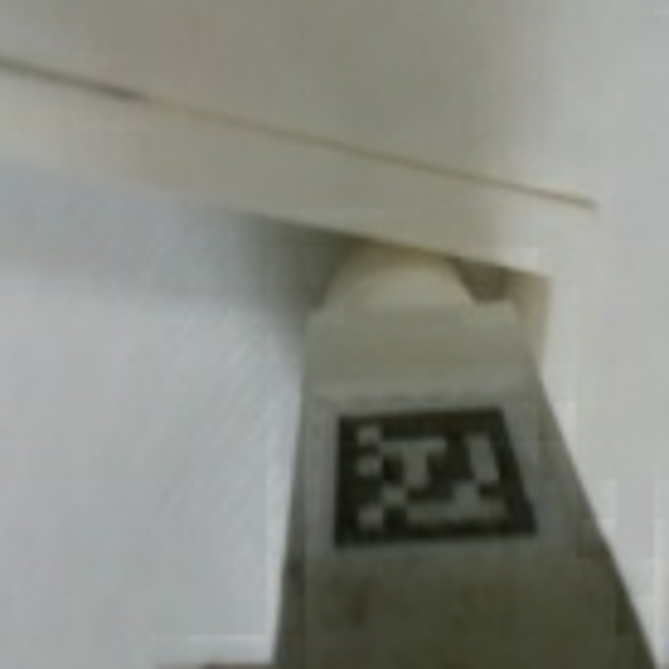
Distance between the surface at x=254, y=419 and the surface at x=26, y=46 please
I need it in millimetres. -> Approximately 55 millimetres.
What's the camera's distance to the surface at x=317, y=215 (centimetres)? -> Approximately 11.0 centimetres.
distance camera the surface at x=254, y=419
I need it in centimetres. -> Approximately 14.2 centimetres.
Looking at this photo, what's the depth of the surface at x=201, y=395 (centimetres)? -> Approximately 14.1 centimetres.
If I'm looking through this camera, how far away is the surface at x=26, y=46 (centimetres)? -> Approximately 10.5 centimetres.
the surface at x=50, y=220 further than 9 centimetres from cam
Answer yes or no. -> Yes.
